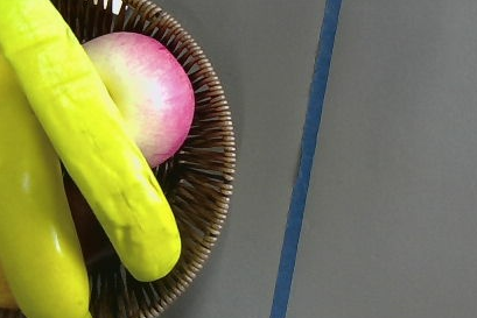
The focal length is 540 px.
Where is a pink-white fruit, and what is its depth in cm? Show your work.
Pixel: (148, 85)
Endpoints: (120, 31), (179, 146)
Size in pixels = sqrt((179 - 120)^2 + (146 - 31)^2) = 129 px
True size: about 7.4 cm
Depth = focal length * true size / size in pixels = 540 * 7.4 / 129 = 31.0 cm
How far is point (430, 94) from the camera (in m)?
0.368
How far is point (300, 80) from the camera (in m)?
0.369
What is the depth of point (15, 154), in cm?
27.4
